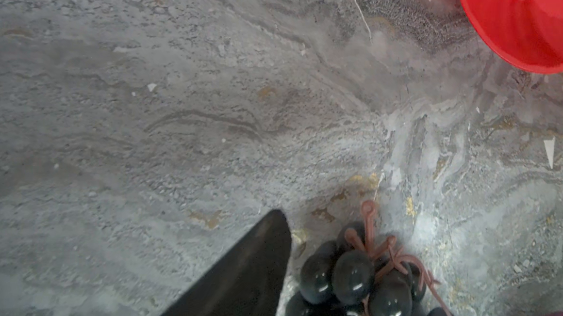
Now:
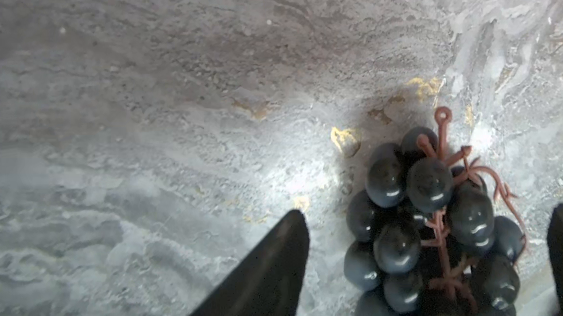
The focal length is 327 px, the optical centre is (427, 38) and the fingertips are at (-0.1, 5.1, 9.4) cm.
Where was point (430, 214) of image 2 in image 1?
[358, 307]
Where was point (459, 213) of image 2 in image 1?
[377, 301]
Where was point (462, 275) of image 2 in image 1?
out of view
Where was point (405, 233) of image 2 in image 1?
out of view
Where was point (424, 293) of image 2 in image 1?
out of view
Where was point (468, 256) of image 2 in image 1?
out of view
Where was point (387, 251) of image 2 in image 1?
out of view
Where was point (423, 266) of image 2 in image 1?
out of view
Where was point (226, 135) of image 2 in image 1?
[182, 246]
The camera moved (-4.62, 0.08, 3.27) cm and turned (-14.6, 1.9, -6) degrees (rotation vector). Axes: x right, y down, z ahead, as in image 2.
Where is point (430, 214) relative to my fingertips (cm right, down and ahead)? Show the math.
Same point in image 1: (358, 307)
Lens distortion: small
Corrected for the turn = (358, 307) rotated by (14.6, -1.9, 6) degrees = (338, 183)
Parallax in x = 338 - 430 = -92 px
Pixels from centre = 338 - 427 = -89 px
Depth = (focal length * move right - pixels from centre * move ahead) / parallax = (327 * (-4.62) - (-89) * 3.27) / (-92) = (-1510.74 - (-291.03)) / (-92) = -1219.71 / (-92) = 13.3 cm
Right of the camera ~ 0.1 cm
Down from the camera ~ 6.7 cm
From the fingertips = (right, down, depth) - fingertips = (0.1, 6.7, 13.3) - (-0.1, 5.1, 9.4) = (0.2, 1.6, 3.9) cm
Is that point where the fingertips would close? no
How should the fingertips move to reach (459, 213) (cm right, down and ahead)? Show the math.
Same point in image 1: (377, 301)
Lens distortion: small
Corrected for the turn = (377, 301) rotated by (14.6, -1.9, 6) degrees = (354, 180)
Parallax in x = 354 - 459 = -105 px
Pixels from centre = 354 - 427 = -73 px
Depth = (focal length * move right - pixels from centre * move ahead) / parallax = (327 * (-4.62) - (-73) * 3.27) / (-105) = (-1510.74 - (-238.71)) / (-105) = -1272.03 / (-105) = 12.1 cm
Right of the camera ~ 1.2 cm
Down from the camera ~ 6.0 cm
From the fingertips = (right, down, depth) - fingertips = (1.2, 6.0, 12.1) - (-0.1, 5.1, 9.4) = (1.3, 0.9, 2.7) cm
Is that point where the fingertips would close? no
